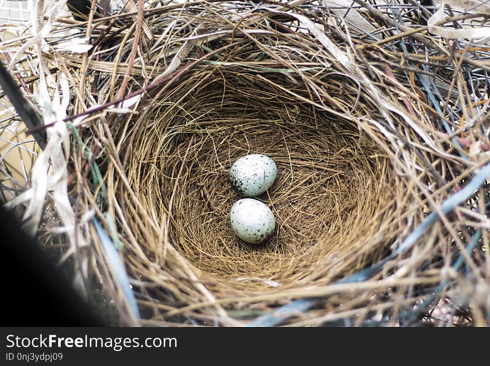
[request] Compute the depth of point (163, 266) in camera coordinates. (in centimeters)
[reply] 17.7 centimeters
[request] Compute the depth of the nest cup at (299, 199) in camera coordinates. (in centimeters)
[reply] 23.7 centimeters
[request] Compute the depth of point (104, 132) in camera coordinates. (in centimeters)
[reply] 19.0 centimeters
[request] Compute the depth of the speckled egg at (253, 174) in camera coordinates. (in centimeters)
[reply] 22.8 centimeters
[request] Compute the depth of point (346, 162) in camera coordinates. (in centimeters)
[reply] 22.5 centimeters
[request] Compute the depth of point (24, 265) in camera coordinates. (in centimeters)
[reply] 13.6 centimeters
